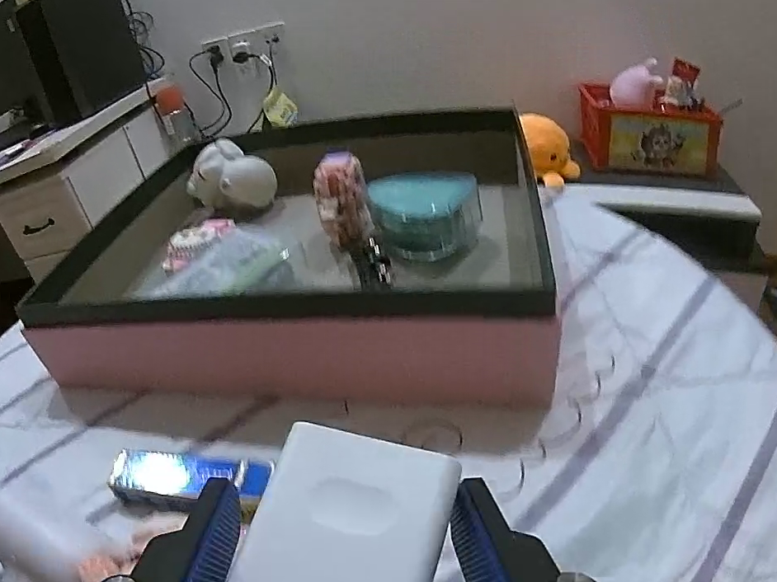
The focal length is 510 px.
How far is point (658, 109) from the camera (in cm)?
88.4
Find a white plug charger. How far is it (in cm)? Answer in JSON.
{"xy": [344, 542], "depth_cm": 9.4}
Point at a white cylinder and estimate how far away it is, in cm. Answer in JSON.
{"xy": [39, 546], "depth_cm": 14.7}
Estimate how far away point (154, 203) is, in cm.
37.2
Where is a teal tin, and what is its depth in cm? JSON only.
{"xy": [426, 216], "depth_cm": 27.0}
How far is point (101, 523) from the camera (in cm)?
20.4
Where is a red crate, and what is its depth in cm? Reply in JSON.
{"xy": [649, 129], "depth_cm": 89.2}
